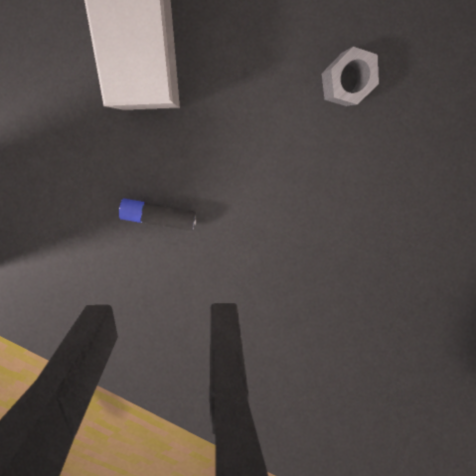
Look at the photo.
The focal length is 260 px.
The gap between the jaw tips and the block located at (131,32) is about 0.126 m.
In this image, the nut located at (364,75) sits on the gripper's right.
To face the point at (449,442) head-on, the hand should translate 0.288 m right and 0.282 m down.
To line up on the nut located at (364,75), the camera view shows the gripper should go up.
